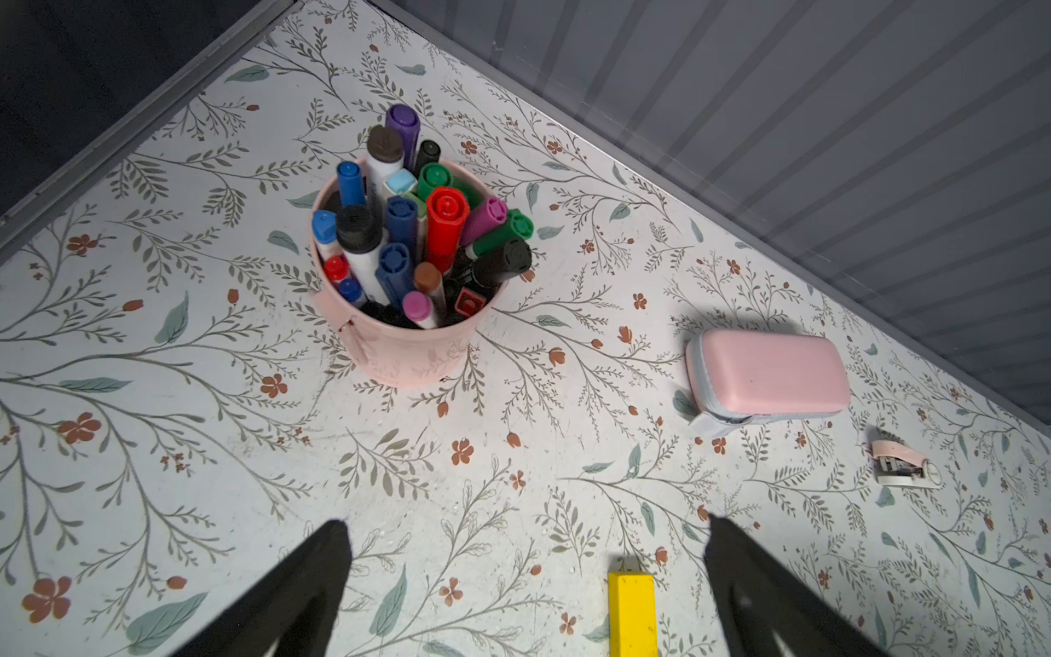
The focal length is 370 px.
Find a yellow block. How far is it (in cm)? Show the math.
Position in the image: (633, 603)
Opposite edges: (610, 615), (655, 614)
Size in the image = √((655 − 610)² + (615 − 614)²) = 45 px
Real size ≈ 3.1 cm
Depth = focal length × real size / size in the image = 370 × 3.1 / 45 = 25.5 cm
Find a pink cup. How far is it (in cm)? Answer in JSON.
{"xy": [403, 357], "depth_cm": 19.0}
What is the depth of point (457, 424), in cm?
26.0
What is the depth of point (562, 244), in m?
0.34
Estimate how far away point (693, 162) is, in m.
0.43
